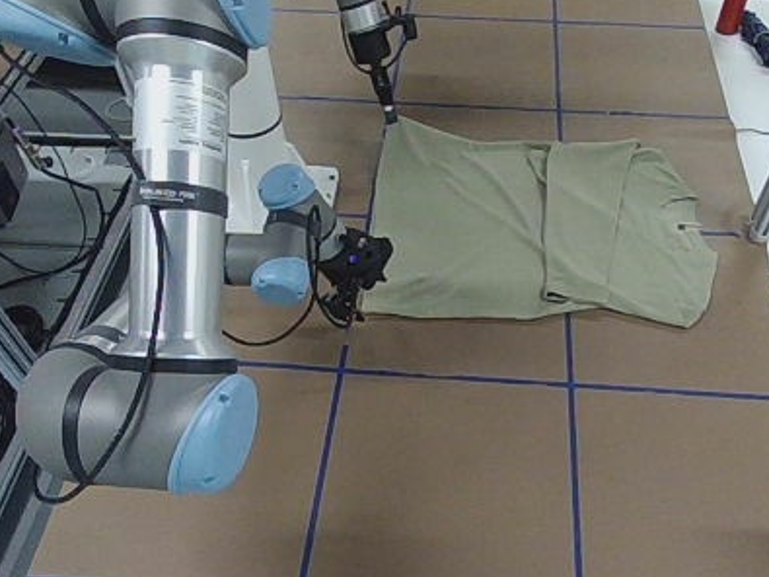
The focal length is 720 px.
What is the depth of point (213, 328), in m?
0.677
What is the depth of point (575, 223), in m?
1.467
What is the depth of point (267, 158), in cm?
131.6
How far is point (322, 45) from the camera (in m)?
1.849
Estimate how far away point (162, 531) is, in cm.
108.0
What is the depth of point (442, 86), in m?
1.753
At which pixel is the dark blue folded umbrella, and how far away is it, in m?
(756, 36), 2.018 m
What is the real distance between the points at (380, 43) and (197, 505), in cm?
93.1
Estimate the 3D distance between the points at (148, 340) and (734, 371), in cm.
98.7
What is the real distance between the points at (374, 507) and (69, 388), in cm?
53.1
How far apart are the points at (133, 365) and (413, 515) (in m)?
0.549
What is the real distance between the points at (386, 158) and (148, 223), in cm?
94.3
